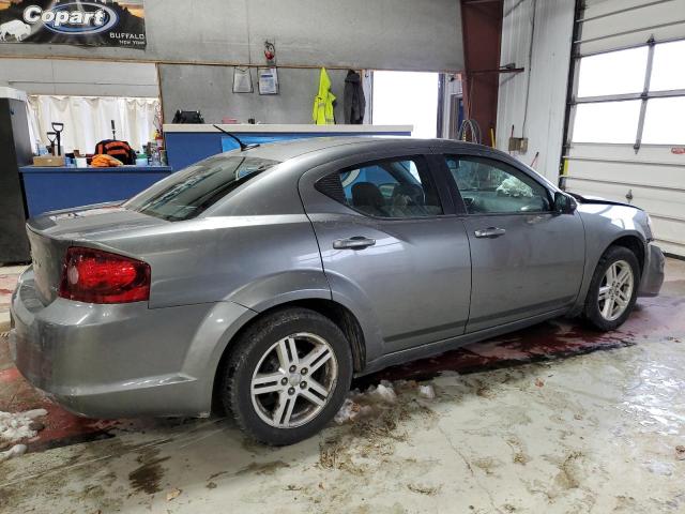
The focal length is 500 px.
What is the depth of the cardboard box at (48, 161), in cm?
577.3
